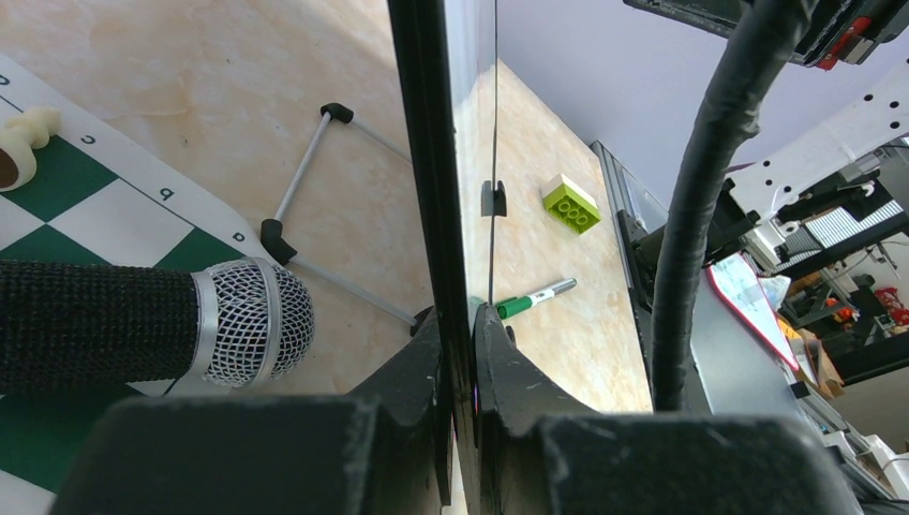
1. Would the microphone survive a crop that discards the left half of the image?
no
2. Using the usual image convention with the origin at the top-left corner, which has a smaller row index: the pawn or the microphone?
the pawn
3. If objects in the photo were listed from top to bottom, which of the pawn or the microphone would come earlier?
the pawn
